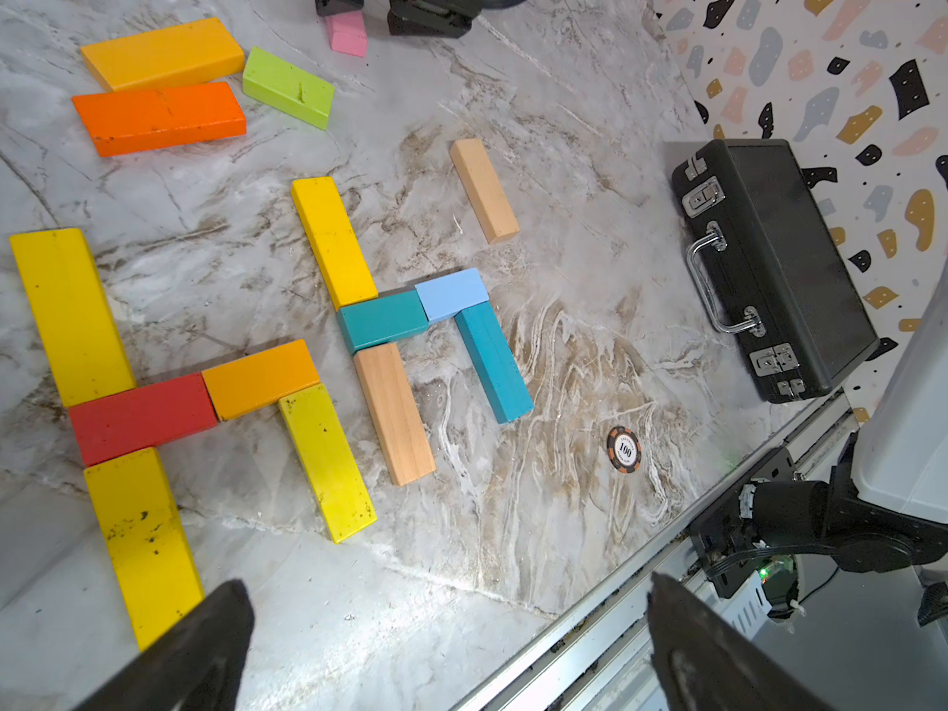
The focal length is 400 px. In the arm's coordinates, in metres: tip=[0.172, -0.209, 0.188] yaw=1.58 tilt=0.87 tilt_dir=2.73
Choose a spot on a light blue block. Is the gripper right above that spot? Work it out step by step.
Light blue block: pixel (504, 385)
Spot straight below the gripper: (320, 542)
Offset right in the picture ≈ 0.128 m
Offset up in the picture ≈ 0.105 m
Picture right, in the arm's axes = (cos(yaw), sin(yaw)) = (cos(1.58), sin(1.58)) = (-0.009, 1.000)
Picture up, in the arm's axes = (-sin(yaw), cos(yaw)) = (-1.000, -0.009)
Move = offset right × picture right + offset up × picture up = 0.128 × (-0.009, 1.000) + 0.105 × (-1.000, -0.009) = (-0.106, 0.127) m
Goal = tip + move = (0.172, -0.209) + (-0.106, 0.127) = (0.066, -0.082) m
Length of the move = √((-0.106)² + 0.127²) = 0.165 m
Lined up (within 0.02 m)? 0.165 ≥ 0.02, so no
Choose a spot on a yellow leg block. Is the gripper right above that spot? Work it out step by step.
Yellow leg block: pixel (91, 370)
Spot straight below the gripper: (320, 542)
Offset right in the picture ≈ -0.125 m
Offset up in the picture ≈ 0.083 m
Picture right, in the arm's axes = (cos(yaw), sin(yaw)) = (cos(1.58), sin(1.58)) = (-0.009, 1.000)
Picture up, in the arm's axes = (-sin(yaw), cos(yaw)) = (-1.000, -0.009)
Move = offset right × picture right + offset up × picture up = -0.125 × (-0.009, 1.000) + 0.083 × (-1.000, -0.009) = (-0.082, -0.126) m
Goal = tip + move = (0.172, -0.209) + (-0.082, -0.126) = (0.090, -0.335) m
Length of the move = √((-0.082)² + (-0.126)²) = 0.150 m
Lined up (within 0.02 m)? 0.150 ≥ 0.02, so no
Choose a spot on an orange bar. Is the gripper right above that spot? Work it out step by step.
Orange bar: pixel (147, 120)
Spot straight below the gripper: (320, 542)
Offset right in the picture ≈ -0.129 m
Offset up in the picture ≈ 0.234 m
Picture right, in the arm's axes = (cos(yaw), sin(yaw)) = (cos(1.58), sin(1.58)) = (-0.009, 1.000)
Picture up, in the arm's axes = (-sin(yaw), cos(yaw)) = (-1.000, -0.009)
Move = offset right × picture right + offset up × picture up = -0.129 × (-0.009, 1.000) + 0.234 × (-1.000, -0.009) = (-0.233, -0.131) m
Goal = tip + move = (0.172, -0.209) + (-0.233, -0.131) = (-0.061, -0.340) m
Length of the move = √((-0.233)² + (-0.131)²) = 0.267 m
Lined up (within 0.02 m)? 0.267 ≥ 0.02, so no
